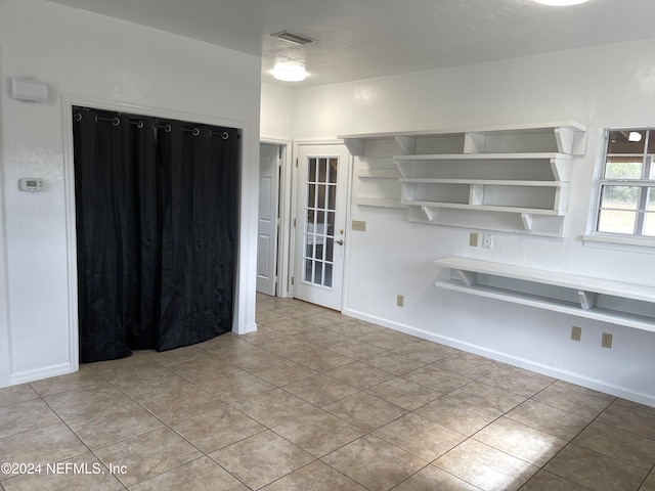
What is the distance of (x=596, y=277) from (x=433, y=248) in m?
1.43

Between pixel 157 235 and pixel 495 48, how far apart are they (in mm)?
3110

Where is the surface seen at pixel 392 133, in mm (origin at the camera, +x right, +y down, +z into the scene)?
(611, -1053, 4516)

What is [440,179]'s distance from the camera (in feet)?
14.0

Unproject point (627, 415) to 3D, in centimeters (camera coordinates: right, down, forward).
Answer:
(206, 117, 330)

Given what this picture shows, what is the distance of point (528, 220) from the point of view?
3.83 metres

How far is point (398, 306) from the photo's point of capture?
196 inches

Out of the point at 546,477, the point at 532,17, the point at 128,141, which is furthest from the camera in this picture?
the point at 128,141

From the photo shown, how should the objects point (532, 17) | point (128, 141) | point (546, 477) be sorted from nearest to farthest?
1. point (546, 477)
2. point (532, 17)
3. point (128, 141)

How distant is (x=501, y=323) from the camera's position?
4195 millimetres

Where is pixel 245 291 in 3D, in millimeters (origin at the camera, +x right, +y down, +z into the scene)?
(-791, 437, 4613)

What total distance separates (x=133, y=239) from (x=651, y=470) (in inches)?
149

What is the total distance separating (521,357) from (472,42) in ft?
8.54

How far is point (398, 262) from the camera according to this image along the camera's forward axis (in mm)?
4941

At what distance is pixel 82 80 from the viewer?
11.2ft

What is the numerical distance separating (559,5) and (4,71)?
345 cm

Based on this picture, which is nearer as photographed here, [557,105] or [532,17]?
[532,17]

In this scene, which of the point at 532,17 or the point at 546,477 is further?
the point at 532,17

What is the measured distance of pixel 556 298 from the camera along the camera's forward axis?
3.81 metres

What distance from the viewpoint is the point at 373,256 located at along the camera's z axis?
5.18 metres

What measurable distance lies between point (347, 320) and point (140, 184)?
263 centimetres

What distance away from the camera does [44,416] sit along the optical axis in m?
2.92

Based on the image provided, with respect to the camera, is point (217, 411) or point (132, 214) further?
point (132, 214)
